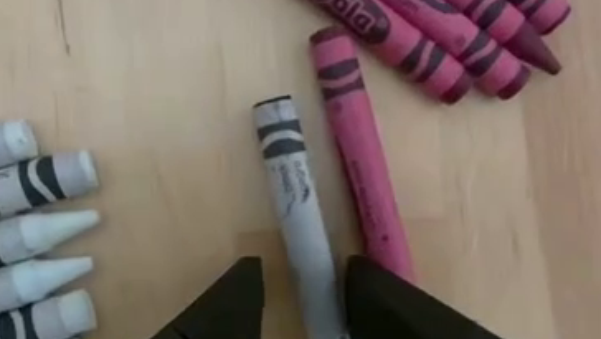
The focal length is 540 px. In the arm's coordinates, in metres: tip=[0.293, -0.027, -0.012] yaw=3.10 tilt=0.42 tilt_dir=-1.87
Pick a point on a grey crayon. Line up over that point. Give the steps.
Grey crayon: at (278, 123)
Spot straight below the gripper: (310, 276)
Error right in the picture ≈ -0.007 m
Error up in the picture ≈ 0.031 m
Picture right, in the arm's axes = (cos(yaw), sin(yaw)) = (cos(3.10), sin(3.10)) = (-0.999, 0.042)
Picture up, in the arm's axes = (-sin(yaw), cos(yaw)) = (-0.042, -0.999)
Move = error right × picture right + error up × picture up = -0.007 × (-0.999, 0.042) + 0.031 × (-0.042, -0.999) = (0.006, -0.031) m
Target = tip + move = (0.293, -0.027) + (0.006, -0.031) = (0.299, -0.058) m
Length of the move = √(0.006² + (-0.031)²) = 0.032 m
Lined up to begin with (within 0.02 m)? 0.032 ≥ 0.02, so no
